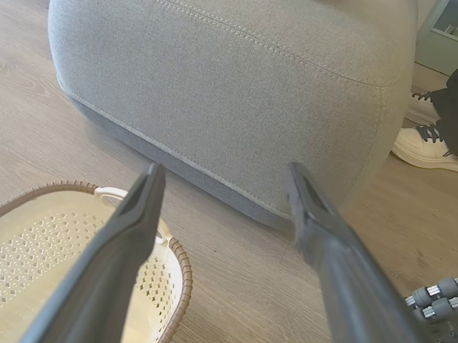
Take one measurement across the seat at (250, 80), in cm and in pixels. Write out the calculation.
Real span ≈ 55.3 cm
Opposite edges: (50, 46), (406, 108)
Span in pixels = sqrt((406 - 50)^2 + (108 - 46)^2) = 361 px
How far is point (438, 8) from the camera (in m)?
1.426
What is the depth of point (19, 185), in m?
0.524
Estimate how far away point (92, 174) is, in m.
0.579
